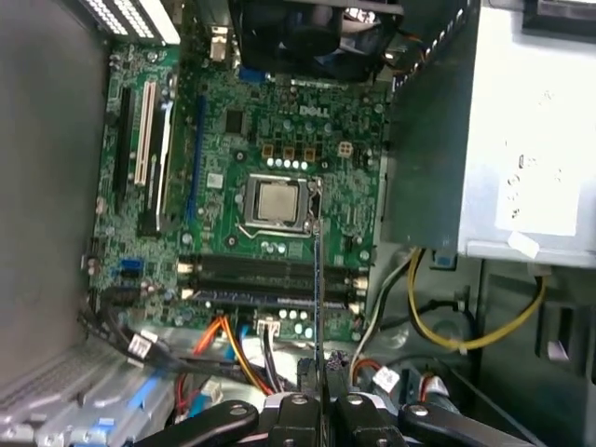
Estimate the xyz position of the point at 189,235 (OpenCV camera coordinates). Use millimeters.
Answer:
(-93, 6, 320)

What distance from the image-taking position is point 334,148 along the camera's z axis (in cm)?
32.8

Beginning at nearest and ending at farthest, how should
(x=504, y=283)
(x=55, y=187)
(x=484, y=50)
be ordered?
1. (x=484, y=50)
2. (x=55, y=187)
3. (x=504, y=283)

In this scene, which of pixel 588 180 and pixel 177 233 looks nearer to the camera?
pixel 588 180

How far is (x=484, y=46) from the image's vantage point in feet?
0.62

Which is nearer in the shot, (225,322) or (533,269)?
(533,269)

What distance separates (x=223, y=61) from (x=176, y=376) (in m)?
0.25

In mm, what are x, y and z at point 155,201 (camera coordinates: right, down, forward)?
(-96, -18, 251)

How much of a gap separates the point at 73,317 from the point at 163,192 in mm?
146

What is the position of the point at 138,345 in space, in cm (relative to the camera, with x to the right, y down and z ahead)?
(-10.8, 8.0, 25.1)

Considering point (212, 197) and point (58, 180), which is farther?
point (212, 197)

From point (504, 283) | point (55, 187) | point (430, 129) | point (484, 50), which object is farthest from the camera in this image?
point (504, 283)

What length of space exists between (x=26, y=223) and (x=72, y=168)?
62 mm

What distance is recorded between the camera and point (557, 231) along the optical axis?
191 mm

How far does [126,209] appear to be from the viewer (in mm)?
319

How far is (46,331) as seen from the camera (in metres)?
0.27

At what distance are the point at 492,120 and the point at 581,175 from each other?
5.6cm

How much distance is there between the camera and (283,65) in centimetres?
27.1

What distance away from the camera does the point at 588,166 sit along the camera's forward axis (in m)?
0.19

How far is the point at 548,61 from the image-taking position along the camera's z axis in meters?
0.19

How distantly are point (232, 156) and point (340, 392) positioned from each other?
9.59 inches

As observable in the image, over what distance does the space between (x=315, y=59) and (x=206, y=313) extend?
0.22 meters

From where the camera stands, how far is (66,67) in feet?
0.88
